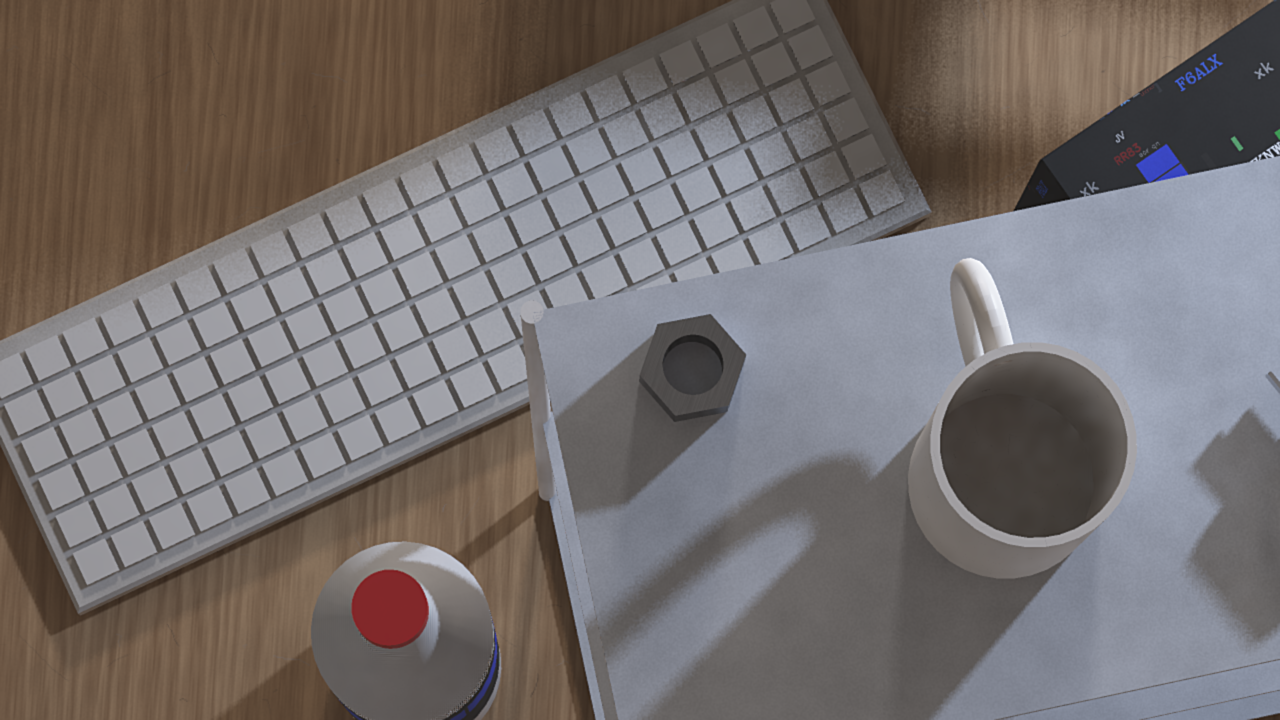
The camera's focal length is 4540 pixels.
The mug at column 1017, row 445 or the keyboard at column 432, row 288, which one's closer? Tell me briefly.
Should be the mug.
If I'm looking through this camera, how far away is the bottle at column 406, row 636? Tell me briefly.
Depth: 1.8 m.
please estimate depth for the point at column 634, row 249
Answer in a sentence.
The point at column 634, row 249 sits about 2.1 m away.
distance from camera to the nut at column 708, row 337? Tell me briefly.
Looks like 1.5 m.
Am I right that the point at column 1198, row 198 is closer to the camera than the point at column 463, row 408, or not? Reply YES or NO.
YES.
Depth reading at the point at column 465, row 164? Tell me briefly.
Estimated at 2.1 m.
